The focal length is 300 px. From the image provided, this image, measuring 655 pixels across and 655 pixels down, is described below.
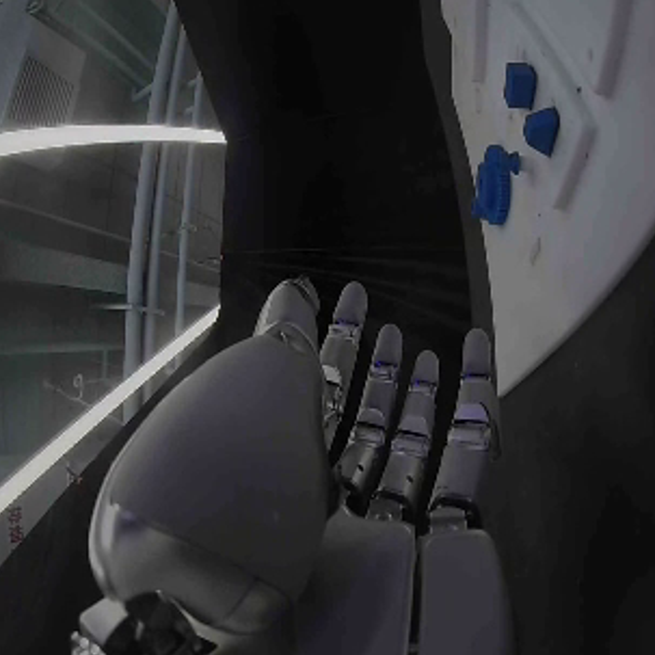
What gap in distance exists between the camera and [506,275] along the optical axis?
0.21m

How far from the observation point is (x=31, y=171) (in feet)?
4.47

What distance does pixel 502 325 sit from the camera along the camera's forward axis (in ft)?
0.73

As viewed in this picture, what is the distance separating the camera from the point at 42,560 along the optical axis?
1.543 ft

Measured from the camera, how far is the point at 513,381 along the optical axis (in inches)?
7.67

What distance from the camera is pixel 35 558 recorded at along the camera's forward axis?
463 millimetres

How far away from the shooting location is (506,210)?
199 millimetres

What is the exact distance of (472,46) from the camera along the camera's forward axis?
0.20 metres
